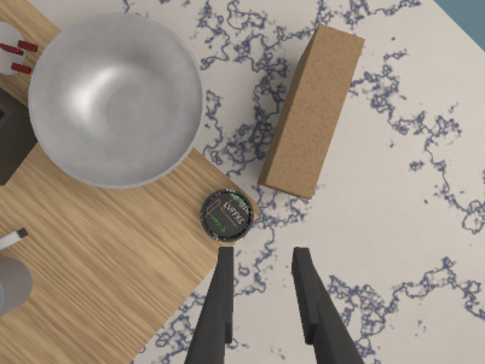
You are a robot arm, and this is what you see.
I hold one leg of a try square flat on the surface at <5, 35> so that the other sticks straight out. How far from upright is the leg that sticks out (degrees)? approx. 90 deg
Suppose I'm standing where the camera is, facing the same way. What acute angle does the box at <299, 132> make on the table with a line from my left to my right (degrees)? approx. 71 deg
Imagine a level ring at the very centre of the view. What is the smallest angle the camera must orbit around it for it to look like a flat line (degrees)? approx. 88 deg
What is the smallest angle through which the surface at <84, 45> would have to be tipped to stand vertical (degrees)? approx. 25 deg
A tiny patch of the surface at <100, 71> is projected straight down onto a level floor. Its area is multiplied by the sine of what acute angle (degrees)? approx. 50 deg
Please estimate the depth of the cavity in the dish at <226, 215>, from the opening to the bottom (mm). approx. 8 millimeters
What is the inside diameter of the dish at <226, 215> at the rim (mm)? approx. 47 millimeters
